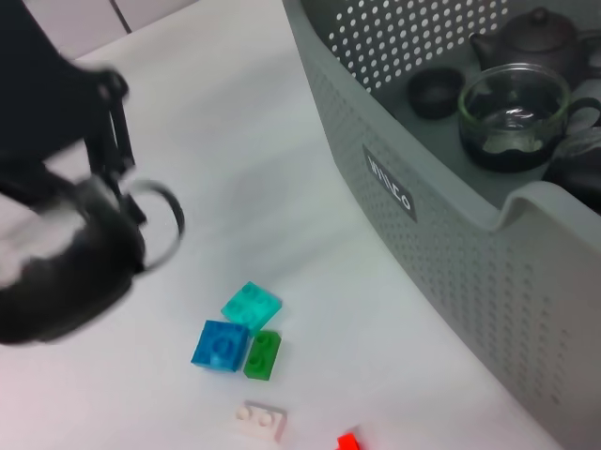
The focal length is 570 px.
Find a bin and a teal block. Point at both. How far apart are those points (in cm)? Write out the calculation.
Bin: pixel (427, 225), depth ~ 29.0 cm
Teal block: pixel (252, 305), depth ~ 40.3 cm
Gap in the image plane ~ 11.5 cm
Depth gap = 40.3 - 29.0 = 11.3 cm
Total distance = sqrt(gap in the image plane**2 + depth gap**2) = sqrt(11.5**2 + 11.3**2) = 16.1 cm
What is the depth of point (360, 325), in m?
0.379
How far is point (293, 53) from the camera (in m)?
0.610
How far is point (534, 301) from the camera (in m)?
0.225
